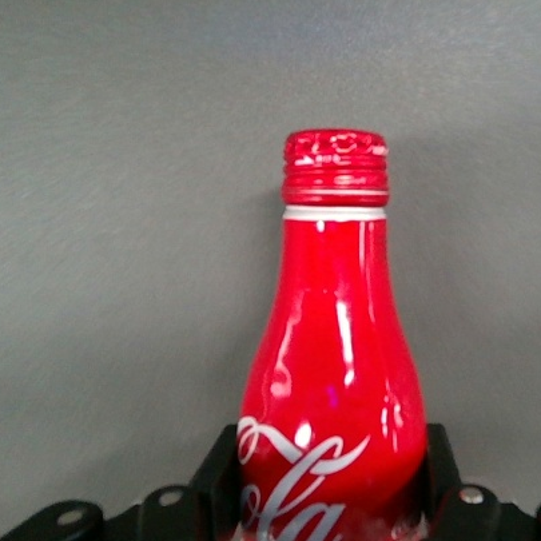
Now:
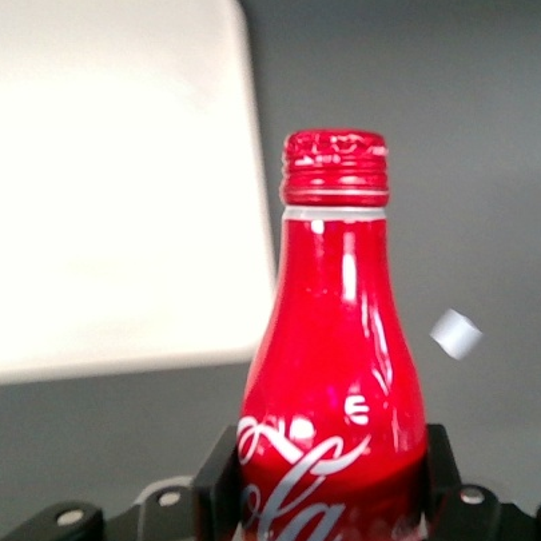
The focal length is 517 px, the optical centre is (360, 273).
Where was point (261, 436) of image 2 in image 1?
moved
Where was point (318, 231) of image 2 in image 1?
moved
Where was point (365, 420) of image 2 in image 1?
moved
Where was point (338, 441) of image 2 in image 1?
moved
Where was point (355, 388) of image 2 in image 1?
moved
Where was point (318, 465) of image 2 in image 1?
moved
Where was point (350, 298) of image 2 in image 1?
moved
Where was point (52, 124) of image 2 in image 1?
out of view
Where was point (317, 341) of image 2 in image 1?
moved
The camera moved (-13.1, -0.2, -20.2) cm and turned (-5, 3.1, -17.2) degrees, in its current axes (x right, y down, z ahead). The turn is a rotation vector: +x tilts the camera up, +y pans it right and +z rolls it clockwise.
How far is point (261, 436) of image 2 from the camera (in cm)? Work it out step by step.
Same point in image 1: it moved, so can't triangulate
Depth ≈ 12.3 cm
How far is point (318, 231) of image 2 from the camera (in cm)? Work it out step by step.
Same point in image 1: it moved, so can't triangulate
Depth ≈ 12.4 cm
